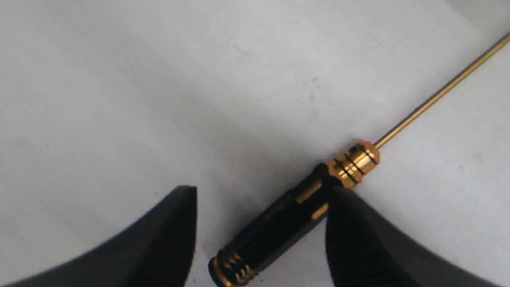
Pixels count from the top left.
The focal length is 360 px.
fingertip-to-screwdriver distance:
28 mm
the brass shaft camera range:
149 mm
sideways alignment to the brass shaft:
Right by 53 mm
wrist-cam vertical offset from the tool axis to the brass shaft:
Up by 13 mm
